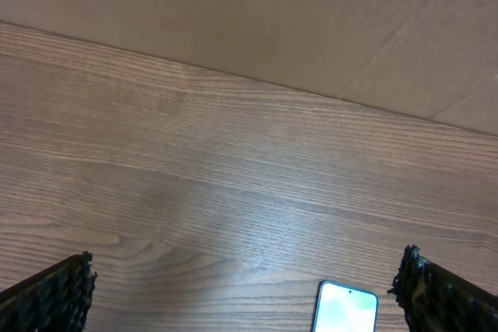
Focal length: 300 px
What advance is still needed to bring the fingertips level with the phone @ 347,307? Report lengths in meters. Round it.

0.19 m

Would a move to the left bring the gripper in line with the phone @ 347,307? (Y/N)

N

